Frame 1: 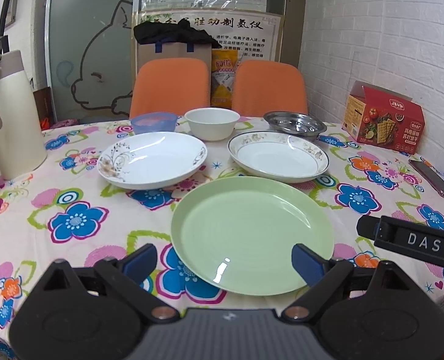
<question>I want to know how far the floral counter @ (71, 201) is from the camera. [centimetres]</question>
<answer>29.0 cm</answer>
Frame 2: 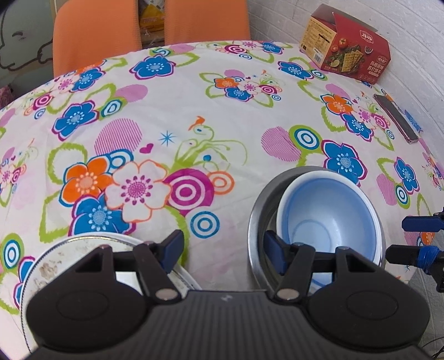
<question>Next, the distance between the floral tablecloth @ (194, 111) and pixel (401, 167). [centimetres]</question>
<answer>38.8 cm</answer>
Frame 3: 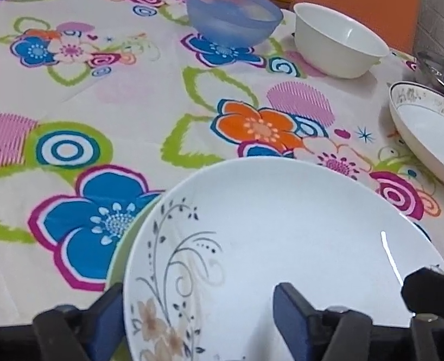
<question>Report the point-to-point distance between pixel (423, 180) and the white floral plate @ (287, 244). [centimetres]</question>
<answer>21.6 cm</answer>
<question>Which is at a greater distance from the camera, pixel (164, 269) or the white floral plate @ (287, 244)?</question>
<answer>The white floral plate @ (287, 244)</answer>
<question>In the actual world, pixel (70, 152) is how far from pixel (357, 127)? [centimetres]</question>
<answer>25.3 cm</answer>
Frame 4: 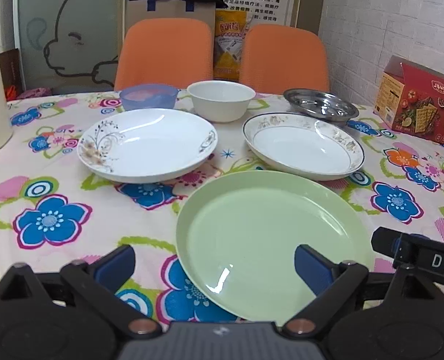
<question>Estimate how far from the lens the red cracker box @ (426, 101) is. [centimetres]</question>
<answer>46.2 cm</answer>
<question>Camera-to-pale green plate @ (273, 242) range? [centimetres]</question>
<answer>24.7 cm</answer>
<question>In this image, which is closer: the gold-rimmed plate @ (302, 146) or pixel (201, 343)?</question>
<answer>Pixel (201, 343)</answer>
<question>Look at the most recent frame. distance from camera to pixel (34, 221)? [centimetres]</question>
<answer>23.6 cm</answer>
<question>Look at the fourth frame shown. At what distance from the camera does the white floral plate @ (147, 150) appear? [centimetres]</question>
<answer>36.1 cm</answer>
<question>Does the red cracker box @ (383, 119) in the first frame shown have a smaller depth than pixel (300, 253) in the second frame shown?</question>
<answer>No</answer>
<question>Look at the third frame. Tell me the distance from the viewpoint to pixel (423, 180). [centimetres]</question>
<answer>33.2 cm</answer>
